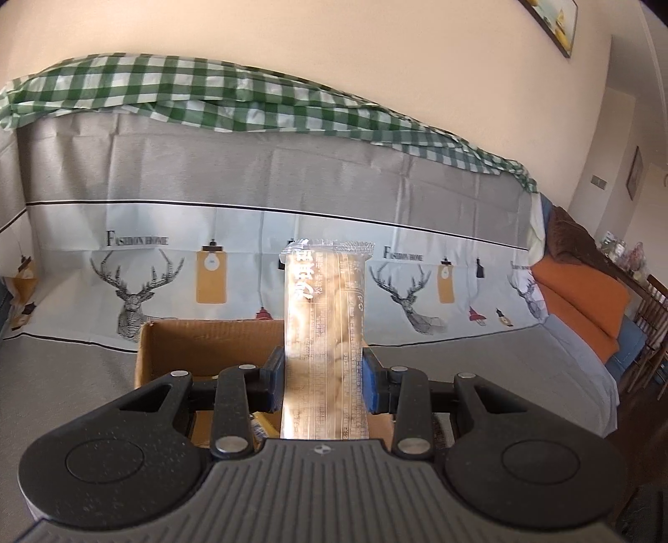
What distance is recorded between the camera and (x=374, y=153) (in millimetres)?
677

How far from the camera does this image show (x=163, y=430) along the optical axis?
6.1cm

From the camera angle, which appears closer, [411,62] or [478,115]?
[411,62]

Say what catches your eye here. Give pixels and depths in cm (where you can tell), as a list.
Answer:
- wall (334, 50): 63.0 cm
- clear wrapper (326, 334)

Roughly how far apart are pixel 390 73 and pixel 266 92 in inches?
15.69

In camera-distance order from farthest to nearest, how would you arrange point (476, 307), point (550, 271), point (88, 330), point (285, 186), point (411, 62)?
point (550, 271) > point (476, 307) > point (411, 62) > point (285, 186) > point (88, 330)

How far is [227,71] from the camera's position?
498 mm

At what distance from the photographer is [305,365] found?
0.13 m

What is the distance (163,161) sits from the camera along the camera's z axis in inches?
19.36

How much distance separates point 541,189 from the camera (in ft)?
4.02

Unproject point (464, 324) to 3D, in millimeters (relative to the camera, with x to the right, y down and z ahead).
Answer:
(386, 125, 792)

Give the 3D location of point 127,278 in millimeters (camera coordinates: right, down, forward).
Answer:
(-384, -2, 522)

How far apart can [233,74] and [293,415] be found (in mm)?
620

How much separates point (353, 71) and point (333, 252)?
0.74 meters

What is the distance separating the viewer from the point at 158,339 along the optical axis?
13.46 inches

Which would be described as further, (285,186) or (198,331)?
(285,186)

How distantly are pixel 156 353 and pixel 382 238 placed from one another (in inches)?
22.25

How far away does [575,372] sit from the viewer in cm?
72.0
